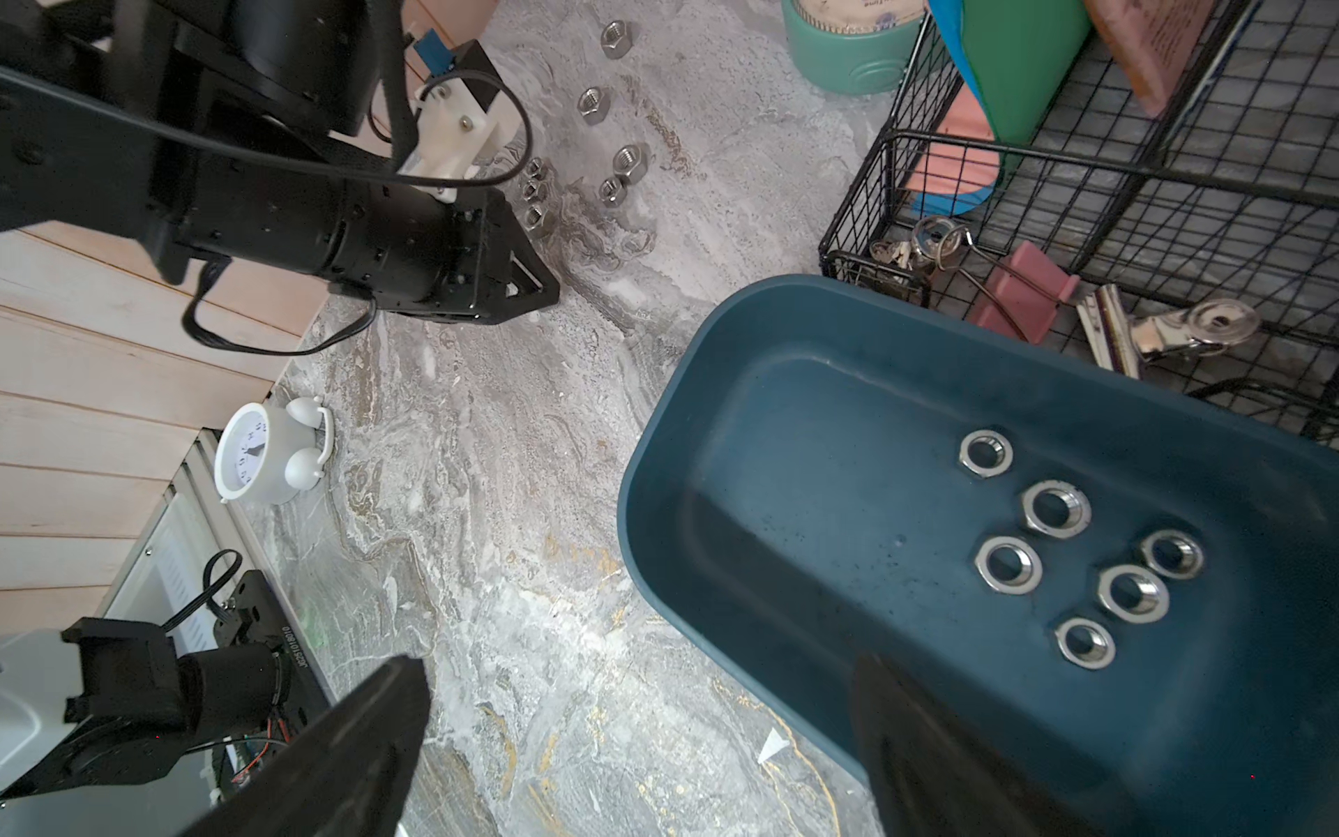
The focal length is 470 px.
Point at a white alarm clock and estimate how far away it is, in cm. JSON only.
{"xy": [267, 460], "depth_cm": 41.8}
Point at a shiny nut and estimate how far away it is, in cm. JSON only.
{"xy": [593, 102], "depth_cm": 39.6}
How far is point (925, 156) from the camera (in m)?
0.24
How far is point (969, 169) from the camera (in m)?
0.23
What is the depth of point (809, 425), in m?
0.27
